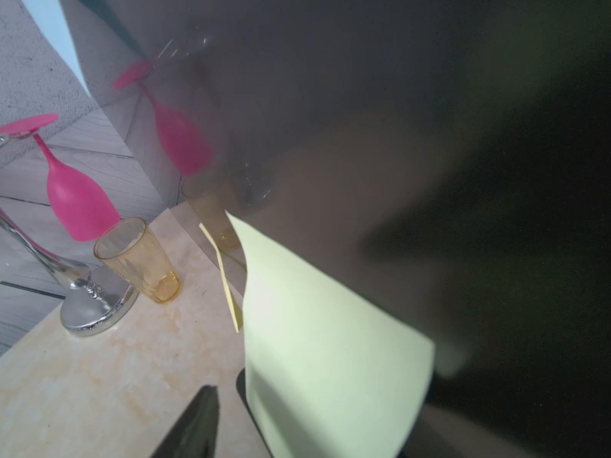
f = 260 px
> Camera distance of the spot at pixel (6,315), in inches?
I'd say 16.3 inches.
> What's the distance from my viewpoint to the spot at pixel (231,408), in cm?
The depth is 30.9 centimeters.
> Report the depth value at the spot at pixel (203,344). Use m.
Estimated at 0.368 meters.
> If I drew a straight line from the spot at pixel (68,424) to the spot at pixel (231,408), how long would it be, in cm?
About 24.4 centimeters.
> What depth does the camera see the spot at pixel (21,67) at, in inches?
Maybe 14.5 inches.
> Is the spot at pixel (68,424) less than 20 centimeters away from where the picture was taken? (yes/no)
no
